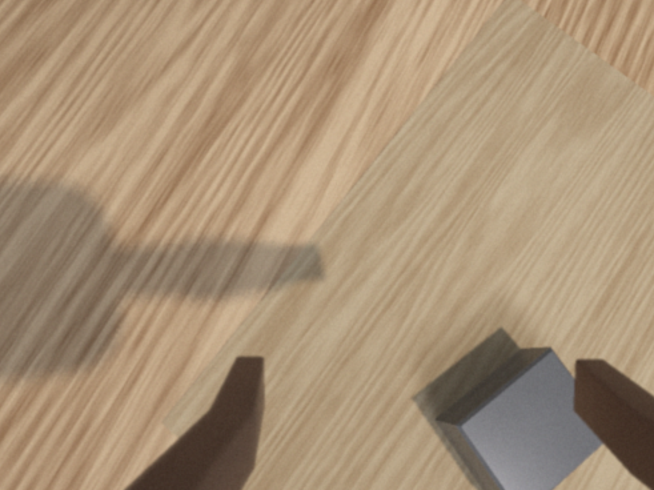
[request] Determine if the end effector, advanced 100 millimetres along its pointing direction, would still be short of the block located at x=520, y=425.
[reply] Nope.
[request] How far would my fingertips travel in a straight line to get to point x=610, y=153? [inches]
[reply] 8.0 inches.
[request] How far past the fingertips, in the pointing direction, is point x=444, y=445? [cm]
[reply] 10.0 centimetres.
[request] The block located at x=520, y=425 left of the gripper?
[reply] Nope.
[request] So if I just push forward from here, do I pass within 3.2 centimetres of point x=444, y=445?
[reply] Nope.
